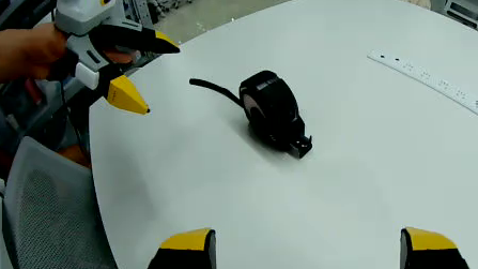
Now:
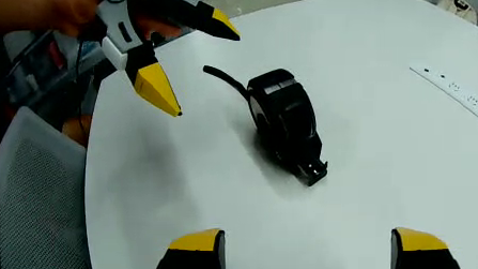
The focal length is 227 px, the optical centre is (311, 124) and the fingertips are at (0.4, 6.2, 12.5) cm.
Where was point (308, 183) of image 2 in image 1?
[299, 156]
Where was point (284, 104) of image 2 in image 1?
[274, 96]
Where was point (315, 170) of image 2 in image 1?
[303, 145]
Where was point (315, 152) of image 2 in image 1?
[301, 131]
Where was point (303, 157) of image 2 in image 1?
[292, 136]
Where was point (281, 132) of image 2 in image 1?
[274, 118]
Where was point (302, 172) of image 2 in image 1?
[293, 147]
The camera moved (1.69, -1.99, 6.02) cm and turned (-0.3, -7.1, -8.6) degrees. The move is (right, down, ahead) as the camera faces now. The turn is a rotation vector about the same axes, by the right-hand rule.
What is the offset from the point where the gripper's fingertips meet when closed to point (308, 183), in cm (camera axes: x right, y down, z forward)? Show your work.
In image 1: (299, 156)
Lens distortion: small
Without the rotation = (299, 156) rotated by (0.3, 7.1, 8.6) degrees = (322, 155)
Disparity in y = 155 - 183 = -28 px
Pixels from centre = 155 - 124 = 31 px
Depth = (focal length * move down - pixels from centre * move ahead) / disparity = (227 * (-1.99) - 31 * 6.02) / (-28) = (-451.73 - 186.62) / (-28) = -638.35 / (-28) = 22.8 cm
Right of the camera ≈ -0.3 cm
Down from the camera ≈ 6.1 cm
From the fingertips = (right, down, depth) - fingertips = (-0.3, 6.1, 22.8) - (0.4, 6.2, 12.5) = (-0.7, -0.1, 10.3) cm
If I closed now, would that point be between the fingertips? no
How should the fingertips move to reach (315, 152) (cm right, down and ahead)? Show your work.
In image 1: (301, 131)
Lens distortion: small
Without the rotation = (301, 131) rotated by (0.3, 7.1, 8.6) degrees = (328, 130)
Disparity in y = 130 - 152 = -22 px
Pixels from centre = 130 - 124 = 6 px
Depth = (focal length * move down - pixels from centre * move ahead) / disparity = (227 * (-1.99) - 6 * 6.02) / (-22) = (-451.73 - 36.12) / (-22) = -487.85 / (-22) = 22.2 cm
Right of the camera = (x - centre x) * depth / focal length = (315 - 311) * 22.2 / 227 = 0.4 cm
Down from the camera = (y - centre y) * depth / focal length = (152 - 124) * 22.2 / 227 = 2.7 cm
From the fingertips = (right, down, depth) - fingertips = (0.4, 2.7, 22.2) - (0.4, 6.2, 12.5) = (0.0, -3.5, 9.7) cm
If I closed now, would that point be between the fingertips? no
